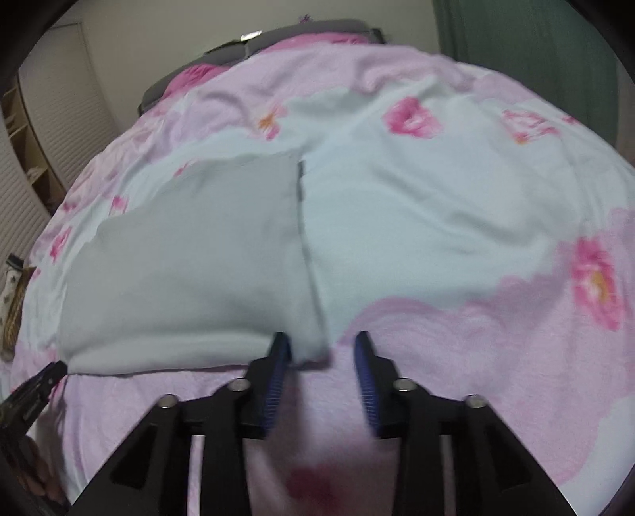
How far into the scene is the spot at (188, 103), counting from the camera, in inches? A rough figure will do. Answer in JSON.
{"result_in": 11}
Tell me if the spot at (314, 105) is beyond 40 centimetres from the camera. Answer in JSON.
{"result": false}
